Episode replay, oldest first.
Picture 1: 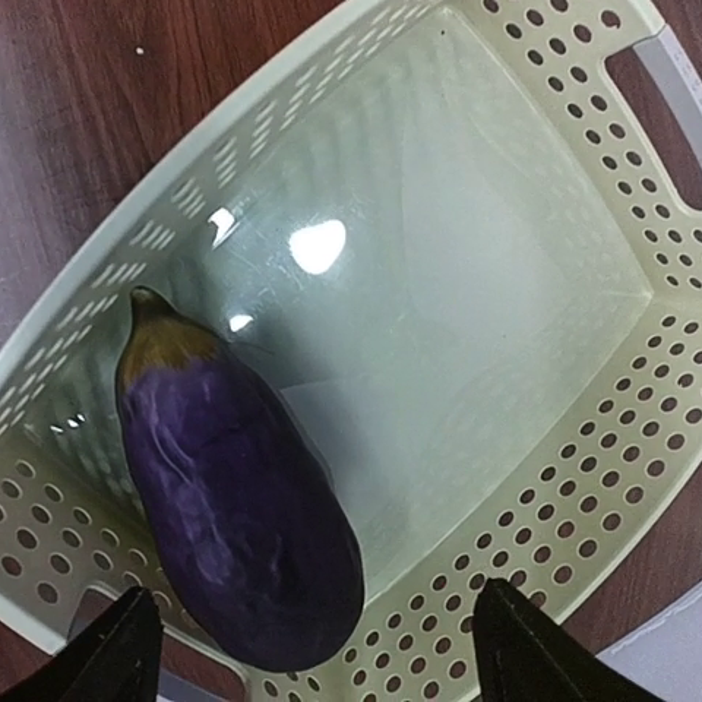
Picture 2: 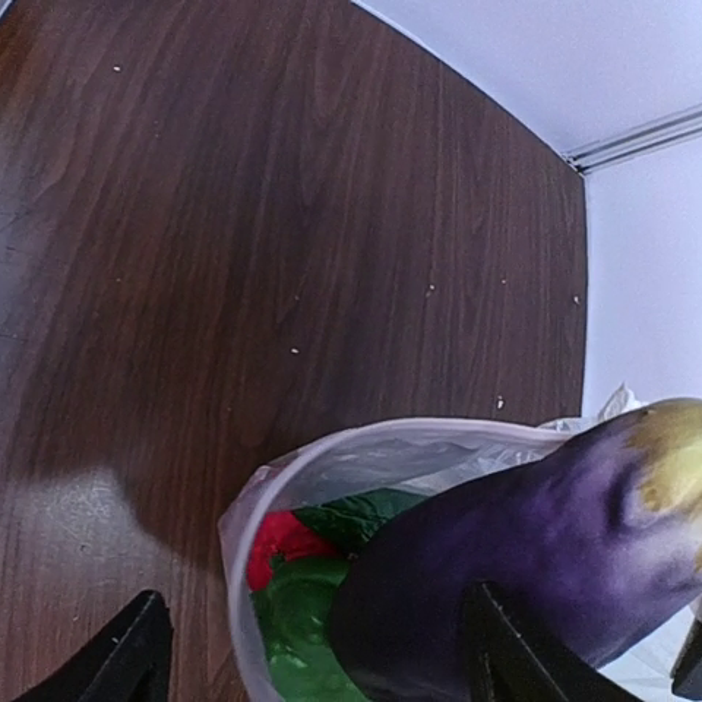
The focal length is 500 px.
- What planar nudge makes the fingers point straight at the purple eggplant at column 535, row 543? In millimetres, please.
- right: 46 mm and up: 13 mm
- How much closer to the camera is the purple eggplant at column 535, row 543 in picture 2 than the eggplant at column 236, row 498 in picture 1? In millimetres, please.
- 56 mm
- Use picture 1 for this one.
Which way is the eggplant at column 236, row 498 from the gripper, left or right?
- left
